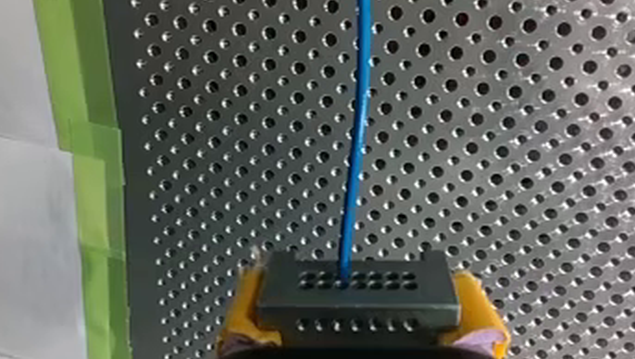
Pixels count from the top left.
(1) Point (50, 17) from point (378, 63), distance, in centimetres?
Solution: about 22.6 cm
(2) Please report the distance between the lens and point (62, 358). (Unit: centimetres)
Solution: about 53.7 cm
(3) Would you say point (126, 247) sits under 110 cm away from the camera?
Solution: yep
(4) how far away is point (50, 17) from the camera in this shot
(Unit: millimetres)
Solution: about 398 mm
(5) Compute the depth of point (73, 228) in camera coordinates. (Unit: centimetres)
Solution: about 46.9 cm
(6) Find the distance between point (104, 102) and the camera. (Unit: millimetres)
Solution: about 415 mm
